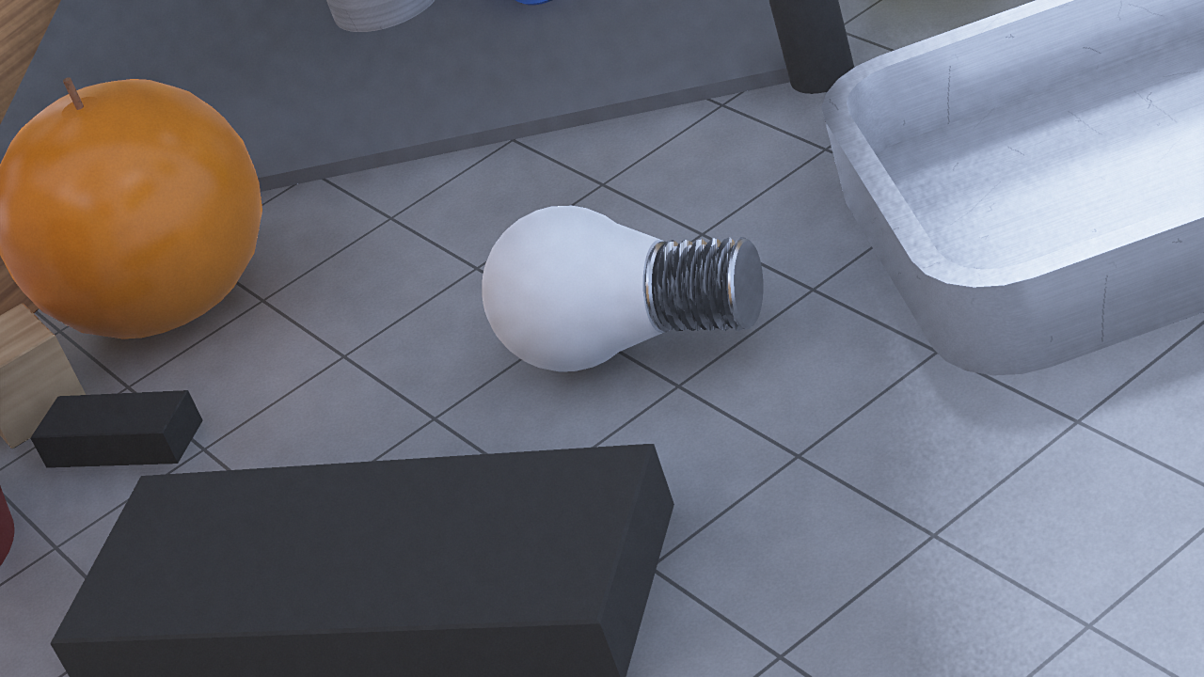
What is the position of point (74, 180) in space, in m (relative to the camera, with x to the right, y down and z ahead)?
(-0.157, -0.047, 0.686)

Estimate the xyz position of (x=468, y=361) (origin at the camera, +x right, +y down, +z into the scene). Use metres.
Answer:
(-0.039, 0.007, 0.677)

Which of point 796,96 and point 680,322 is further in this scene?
point 796,96

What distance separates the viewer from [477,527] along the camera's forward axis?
1.900 ft

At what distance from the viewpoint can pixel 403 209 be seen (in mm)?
756

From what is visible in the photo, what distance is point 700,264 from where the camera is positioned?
62.5cm

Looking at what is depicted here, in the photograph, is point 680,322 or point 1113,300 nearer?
point 1113,300

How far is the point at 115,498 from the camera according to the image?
2.202 ft

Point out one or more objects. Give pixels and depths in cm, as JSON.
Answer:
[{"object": "block", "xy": [117, 429], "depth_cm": 67.6}]

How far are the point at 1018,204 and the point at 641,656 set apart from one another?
0.189 m

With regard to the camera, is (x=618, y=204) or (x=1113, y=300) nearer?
(x=1113, y=300)

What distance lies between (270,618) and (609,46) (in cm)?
29.1

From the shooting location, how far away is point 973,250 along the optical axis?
25.52 inches

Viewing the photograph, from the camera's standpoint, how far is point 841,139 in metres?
0.662

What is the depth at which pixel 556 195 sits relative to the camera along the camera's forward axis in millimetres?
737

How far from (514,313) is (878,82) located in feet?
0.456

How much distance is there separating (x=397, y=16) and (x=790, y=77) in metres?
0.174

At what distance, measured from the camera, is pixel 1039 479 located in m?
0.571
